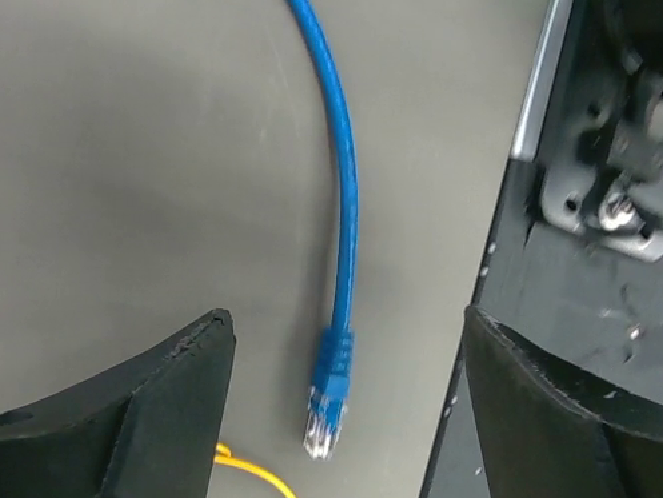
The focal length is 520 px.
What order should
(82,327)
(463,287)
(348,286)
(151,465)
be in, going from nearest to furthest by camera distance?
(151,465)
(82,327)
(348,286)
(463,287)

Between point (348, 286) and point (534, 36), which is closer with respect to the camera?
point (348, 286)

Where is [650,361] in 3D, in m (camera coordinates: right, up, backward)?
(0.143, -0.050, -0.228)

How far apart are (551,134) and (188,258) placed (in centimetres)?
14.8

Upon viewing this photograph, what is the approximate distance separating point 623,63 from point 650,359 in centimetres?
12.9

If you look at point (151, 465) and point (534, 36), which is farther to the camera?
point (534, 36)

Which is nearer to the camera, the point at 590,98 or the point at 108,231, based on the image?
the point at 108,231

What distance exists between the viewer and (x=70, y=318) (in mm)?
157

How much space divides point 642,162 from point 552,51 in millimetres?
59

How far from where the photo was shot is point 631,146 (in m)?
0.21

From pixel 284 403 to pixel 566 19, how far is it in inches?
7.52

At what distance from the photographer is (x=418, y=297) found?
0.19 meters

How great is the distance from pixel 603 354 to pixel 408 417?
9.4cm

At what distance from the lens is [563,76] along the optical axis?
0.688 feet

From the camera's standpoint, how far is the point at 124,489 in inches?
3.07

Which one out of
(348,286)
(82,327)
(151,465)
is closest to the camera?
(151,465)

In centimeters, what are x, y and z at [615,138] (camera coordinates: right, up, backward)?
(11.5, 4.5, -20.8)

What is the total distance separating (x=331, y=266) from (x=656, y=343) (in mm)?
158

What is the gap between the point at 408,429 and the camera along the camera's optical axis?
0.633 feet

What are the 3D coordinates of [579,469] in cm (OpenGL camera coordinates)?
(3.5, -3.1, -7.1)

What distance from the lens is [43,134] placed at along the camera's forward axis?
0.508 ft

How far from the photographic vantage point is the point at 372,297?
188 mm

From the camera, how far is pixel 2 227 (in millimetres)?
151
